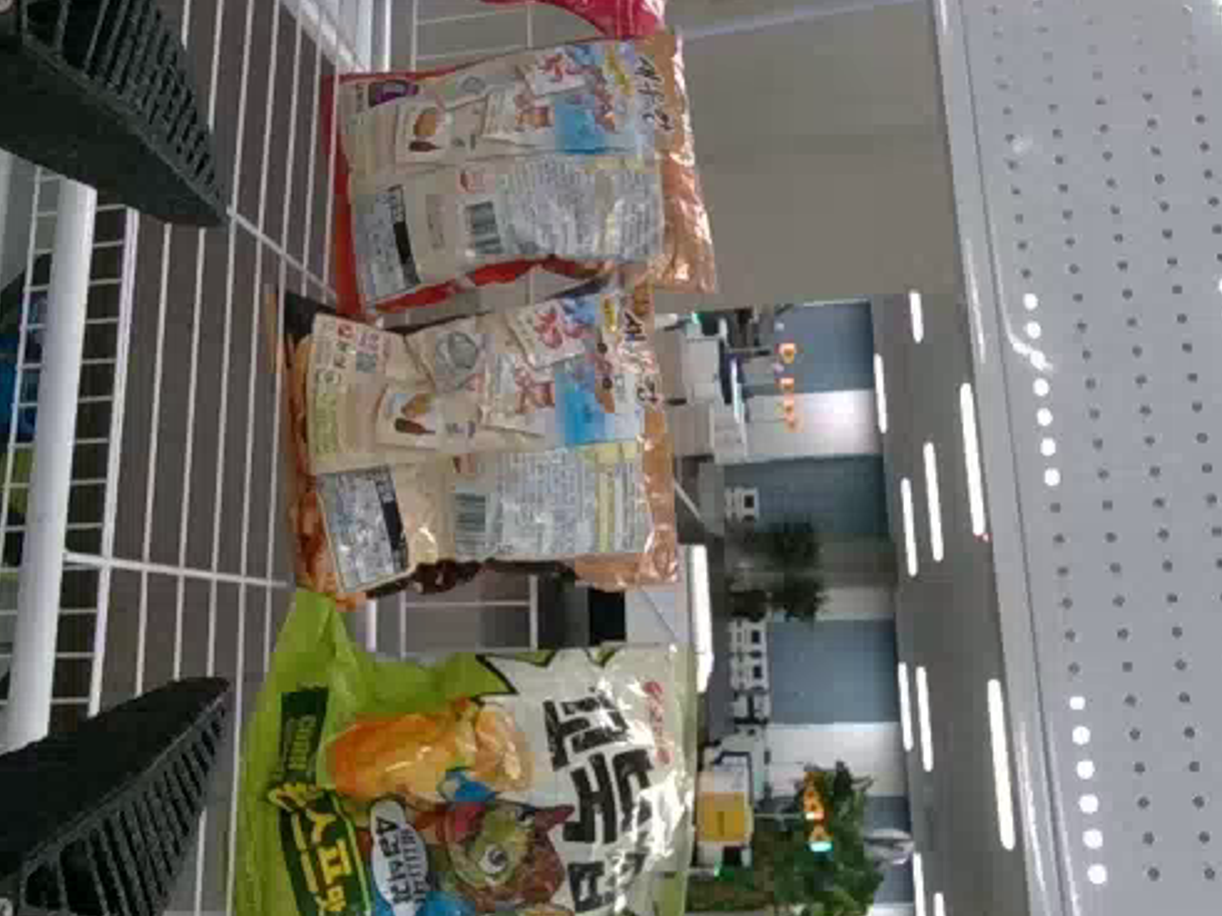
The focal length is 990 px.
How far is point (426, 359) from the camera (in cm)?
49.3
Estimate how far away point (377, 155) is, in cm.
53.4
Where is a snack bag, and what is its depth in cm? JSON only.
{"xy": [471, 790], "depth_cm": 45.3}
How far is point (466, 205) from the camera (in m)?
0.516
